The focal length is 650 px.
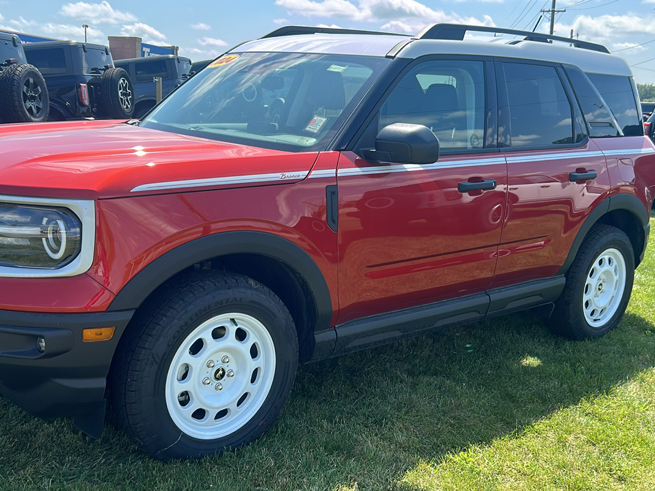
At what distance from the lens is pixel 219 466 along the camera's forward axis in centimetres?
270

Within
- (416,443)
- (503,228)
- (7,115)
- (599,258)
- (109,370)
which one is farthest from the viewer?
(7,115)

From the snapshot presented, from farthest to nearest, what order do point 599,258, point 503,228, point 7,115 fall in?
1. point 7,115
2. point 599,258
3. point 503,228

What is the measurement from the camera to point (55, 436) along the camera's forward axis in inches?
110

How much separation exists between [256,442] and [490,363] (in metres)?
1.76

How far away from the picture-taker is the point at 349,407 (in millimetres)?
3330

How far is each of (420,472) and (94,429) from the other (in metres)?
1.40

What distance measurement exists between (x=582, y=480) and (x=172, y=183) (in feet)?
7.22

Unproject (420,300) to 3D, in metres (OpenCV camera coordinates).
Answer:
(0.49, 0.29, 3.44)

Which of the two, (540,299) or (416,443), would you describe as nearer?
(416,443)

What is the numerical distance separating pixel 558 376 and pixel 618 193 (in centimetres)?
133

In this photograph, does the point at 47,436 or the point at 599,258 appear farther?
the point at 599,258

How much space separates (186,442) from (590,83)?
11.5 feet

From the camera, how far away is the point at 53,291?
2.23 m

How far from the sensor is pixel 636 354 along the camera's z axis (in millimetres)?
4412

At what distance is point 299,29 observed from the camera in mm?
4156

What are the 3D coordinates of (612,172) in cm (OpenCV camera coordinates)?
(187, -48, 433)

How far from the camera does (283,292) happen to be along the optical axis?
302cm

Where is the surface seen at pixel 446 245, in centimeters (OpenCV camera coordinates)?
(61, 0, 338)

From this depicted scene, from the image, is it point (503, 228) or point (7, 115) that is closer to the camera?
point (503, 228)

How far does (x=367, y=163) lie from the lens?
118 inches

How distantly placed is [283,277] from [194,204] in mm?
651

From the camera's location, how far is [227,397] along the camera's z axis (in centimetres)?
279
